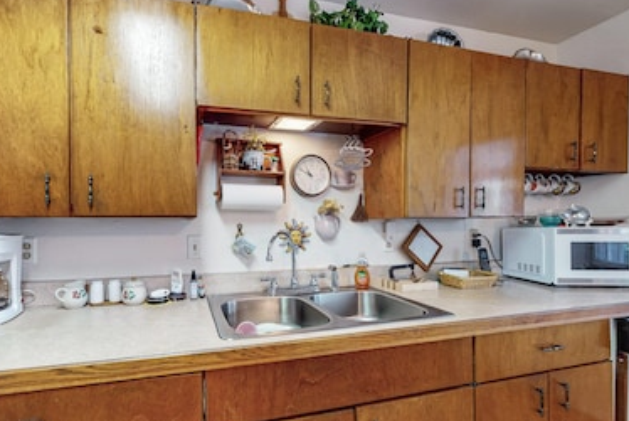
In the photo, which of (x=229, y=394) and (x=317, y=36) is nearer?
(x=229, y=394)

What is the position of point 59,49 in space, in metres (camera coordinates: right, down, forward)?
(-0.84, -0.53, 1.56)

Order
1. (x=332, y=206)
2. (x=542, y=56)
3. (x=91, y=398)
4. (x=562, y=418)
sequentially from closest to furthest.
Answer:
(x=91, y=398) → (x=562, y=418) → (x=332, y=206) → (x=542, y=56)

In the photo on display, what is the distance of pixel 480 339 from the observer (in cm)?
146

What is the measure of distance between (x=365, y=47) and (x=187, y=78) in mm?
747

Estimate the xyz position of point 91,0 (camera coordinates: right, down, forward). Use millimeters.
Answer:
(-747, -710, 1592)

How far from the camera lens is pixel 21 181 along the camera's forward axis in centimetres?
154

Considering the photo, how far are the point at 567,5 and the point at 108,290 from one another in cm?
263

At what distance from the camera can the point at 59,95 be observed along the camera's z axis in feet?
5.13

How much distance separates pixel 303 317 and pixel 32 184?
110 centimetres

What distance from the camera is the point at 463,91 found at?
6.62 ft

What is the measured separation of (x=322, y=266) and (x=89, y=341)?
3.65 ft

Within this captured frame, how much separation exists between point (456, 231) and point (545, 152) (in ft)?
2.07

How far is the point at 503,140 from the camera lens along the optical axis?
2091 mm

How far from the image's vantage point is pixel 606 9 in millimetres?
2264

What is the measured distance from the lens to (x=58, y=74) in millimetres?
1563

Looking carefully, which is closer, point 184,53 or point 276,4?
point 184,53

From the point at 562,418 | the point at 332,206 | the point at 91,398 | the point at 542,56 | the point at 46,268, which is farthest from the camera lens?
the point at 542,56

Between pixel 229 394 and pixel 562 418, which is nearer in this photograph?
pixel 229 394

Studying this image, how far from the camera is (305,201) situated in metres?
2.17

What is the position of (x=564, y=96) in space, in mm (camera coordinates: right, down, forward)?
(1320, -593, 2180)

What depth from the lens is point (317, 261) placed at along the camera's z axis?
218 centimetres

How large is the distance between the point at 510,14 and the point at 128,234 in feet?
7.42
